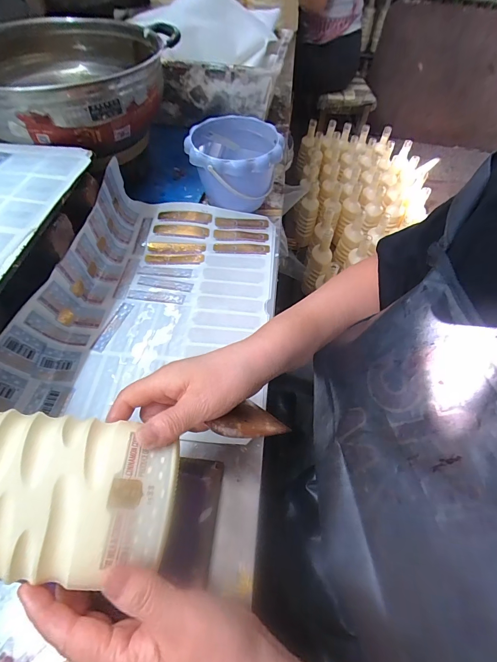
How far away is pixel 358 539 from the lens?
205 millimetres

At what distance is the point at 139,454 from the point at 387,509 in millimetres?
170

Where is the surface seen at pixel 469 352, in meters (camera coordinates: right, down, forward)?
(0.125, 0.012, 0.182)

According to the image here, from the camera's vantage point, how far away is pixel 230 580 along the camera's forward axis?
0.294 m

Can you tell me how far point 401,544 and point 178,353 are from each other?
31.1 cm

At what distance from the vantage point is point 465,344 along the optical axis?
18.5 centimetres

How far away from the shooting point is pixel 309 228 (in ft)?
4.281

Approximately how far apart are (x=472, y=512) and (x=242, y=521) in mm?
222

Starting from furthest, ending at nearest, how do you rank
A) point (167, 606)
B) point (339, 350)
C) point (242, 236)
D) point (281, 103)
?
1. point (281, 103)
2. point (242, 236)
3. point (339, 350)
4. point (167, 606)

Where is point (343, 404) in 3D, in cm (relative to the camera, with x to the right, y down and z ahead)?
(7.2, 5.6, 24.7)

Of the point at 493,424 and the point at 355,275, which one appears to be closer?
the point at 493,424

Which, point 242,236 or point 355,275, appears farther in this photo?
point 242,236

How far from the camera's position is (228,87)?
25.15 inches

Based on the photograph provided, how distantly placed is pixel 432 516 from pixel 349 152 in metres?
1.625

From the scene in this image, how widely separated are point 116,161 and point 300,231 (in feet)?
3.050

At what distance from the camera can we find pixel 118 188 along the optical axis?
521mm

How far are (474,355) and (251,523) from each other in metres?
0.261

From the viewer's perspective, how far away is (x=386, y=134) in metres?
1.456

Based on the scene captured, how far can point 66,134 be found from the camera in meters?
0.444

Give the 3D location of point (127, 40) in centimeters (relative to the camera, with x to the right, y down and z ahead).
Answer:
(-20.8, -50.2, 56.3)

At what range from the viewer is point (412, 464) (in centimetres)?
19.4

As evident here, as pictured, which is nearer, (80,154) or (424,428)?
(424,428)

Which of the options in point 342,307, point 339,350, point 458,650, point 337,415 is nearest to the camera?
point 458,650
